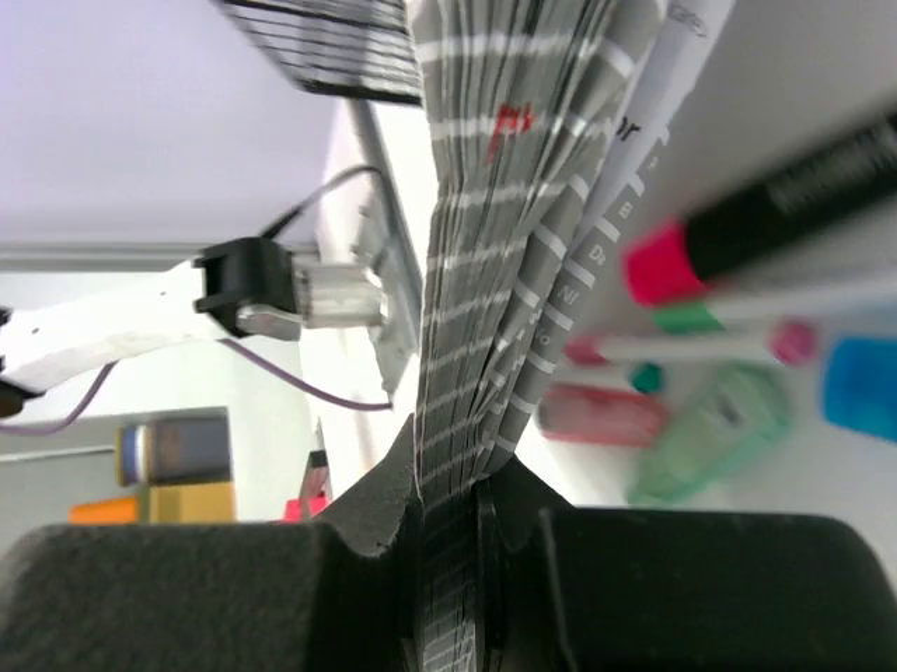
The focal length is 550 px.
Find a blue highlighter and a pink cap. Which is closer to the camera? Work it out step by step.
Blue highlighter: at (861, 374), depth ≈ 15.0 cm
Pink cap: at (659, 272), depth ≈ 20.5 cm
Comparison: 15.0 < 20.5
Closer to the camera: blue highlighter
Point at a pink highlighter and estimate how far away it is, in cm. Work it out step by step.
Location: (578, 413)
Opposite edges: (599, 443), (604, 390)
Size in the image = √((604 − 599)² + (443 − 390)²) = 53 px
Physical size ≈ 2.5 cm
Distance = focal length × physical size / size in the image = 550 × 2.5 / 53 = 25.9 cm
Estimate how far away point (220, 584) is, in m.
0.031
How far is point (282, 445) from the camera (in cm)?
292.0
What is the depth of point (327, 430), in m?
0.937
